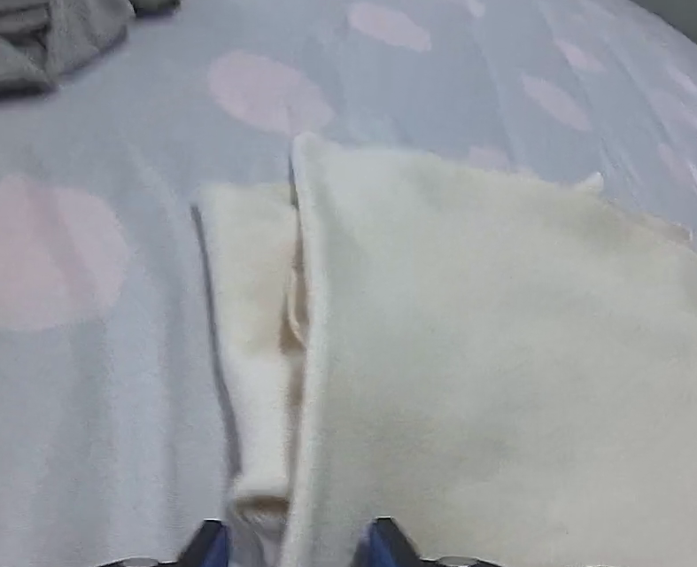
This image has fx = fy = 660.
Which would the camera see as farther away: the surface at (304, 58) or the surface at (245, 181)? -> The surface at (304, 58)
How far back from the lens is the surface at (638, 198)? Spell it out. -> Four hundred thirty-four millimetres
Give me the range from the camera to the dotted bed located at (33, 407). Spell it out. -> One hundred sixty-seven millimetres
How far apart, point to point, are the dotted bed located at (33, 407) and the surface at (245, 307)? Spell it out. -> Seventy-seven millimetres
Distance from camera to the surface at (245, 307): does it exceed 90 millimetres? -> Yes
